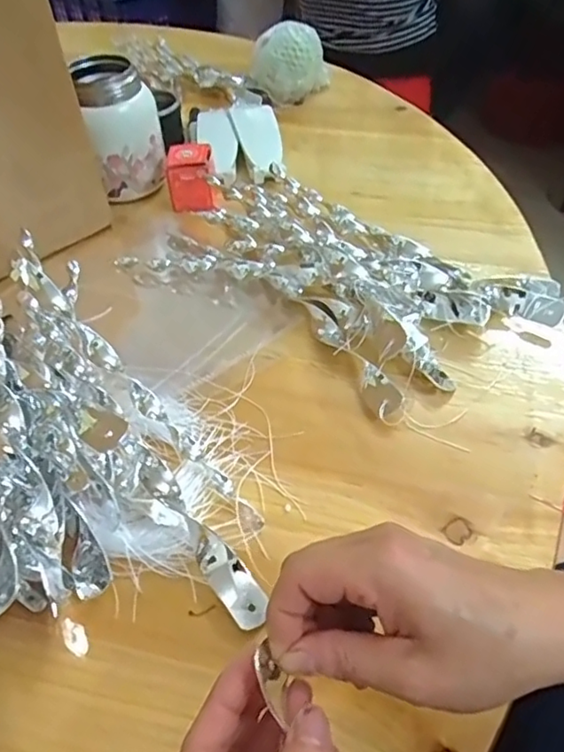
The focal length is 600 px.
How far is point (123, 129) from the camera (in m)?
0.585
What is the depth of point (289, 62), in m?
0.737
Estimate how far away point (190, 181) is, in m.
0.605
